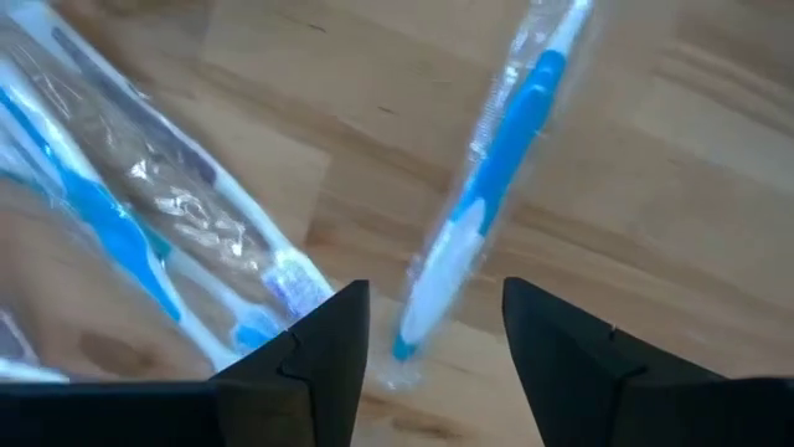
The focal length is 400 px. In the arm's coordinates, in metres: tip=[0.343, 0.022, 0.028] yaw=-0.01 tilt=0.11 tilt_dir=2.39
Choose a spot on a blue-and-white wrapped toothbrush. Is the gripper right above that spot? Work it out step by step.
Blue-and-white wrapped toothbrush: at (496, 188)
Spot straight below the gripper: (442, 252)
Offset right in the picture ≈ 0.017 m
Offset up in the picture ≈ 0.023 m
Picture right, in the arm's axes = (cos(yaw), sin(yaw)) = (cos(-0.01), sin(-0.01)) = (1.000, -0.010)
Picture up, in the arm's axes = (-sin(yaw), cos(yaw)) = (0.010, 1.000)
Move = offset right · picture right + offset up · picture up = 0.017 · (1.000, -0.010) + 0.023 · (0.010, 1.000) = (0.017, 0.023) m
Target = tip + move = (0.343, 0.022) + (0.017, 0.023) = (0.360, 0.045) m
Distance to move = √(0.017² + 0.023²) = 0.029 m
Lined up (within 0.02 m)? 0.029 ≥ 0.02, so no
